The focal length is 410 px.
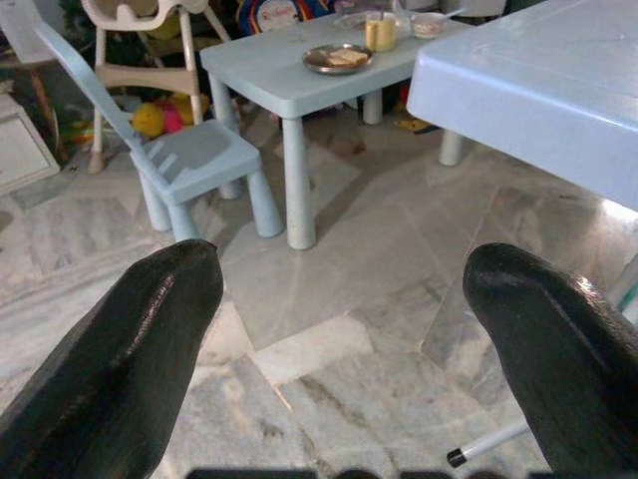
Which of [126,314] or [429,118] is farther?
[429,118]

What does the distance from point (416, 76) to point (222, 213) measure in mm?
1098

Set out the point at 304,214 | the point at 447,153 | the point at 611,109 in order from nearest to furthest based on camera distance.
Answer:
1. the point at 611,109
2. the point at 304,214
3. the point at 447,153

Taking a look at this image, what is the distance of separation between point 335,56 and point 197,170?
450 mm

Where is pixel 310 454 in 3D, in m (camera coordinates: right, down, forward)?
(-0.024, 0.430, 0.809)

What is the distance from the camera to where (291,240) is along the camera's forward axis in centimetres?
116.8

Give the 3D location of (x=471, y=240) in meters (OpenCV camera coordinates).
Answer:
(0.431, 0.006, 1.180)

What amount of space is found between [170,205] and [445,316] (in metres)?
0.723

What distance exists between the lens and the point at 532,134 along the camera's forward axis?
24.4 cm

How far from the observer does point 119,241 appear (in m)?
1.247

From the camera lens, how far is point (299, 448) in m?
0.818

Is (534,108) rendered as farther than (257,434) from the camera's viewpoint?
No

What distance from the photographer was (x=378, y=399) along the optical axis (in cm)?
87.9

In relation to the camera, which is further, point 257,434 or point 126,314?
point 257,434

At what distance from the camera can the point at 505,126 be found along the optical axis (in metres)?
0.254

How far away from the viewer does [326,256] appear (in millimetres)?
1165

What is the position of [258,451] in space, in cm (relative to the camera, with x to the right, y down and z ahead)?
(-12.9, 42.8, 81.8)

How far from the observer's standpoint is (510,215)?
4.090 feet

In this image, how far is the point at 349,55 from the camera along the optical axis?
1.017 meters

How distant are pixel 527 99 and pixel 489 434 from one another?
2.356ft

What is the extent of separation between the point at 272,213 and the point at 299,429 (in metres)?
0.578

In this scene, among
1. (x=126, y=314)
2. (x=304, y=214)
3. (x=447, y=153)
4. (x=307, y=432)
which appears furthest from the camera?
(x=447, y=153)

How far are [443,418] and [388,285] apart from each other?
13.90 inches
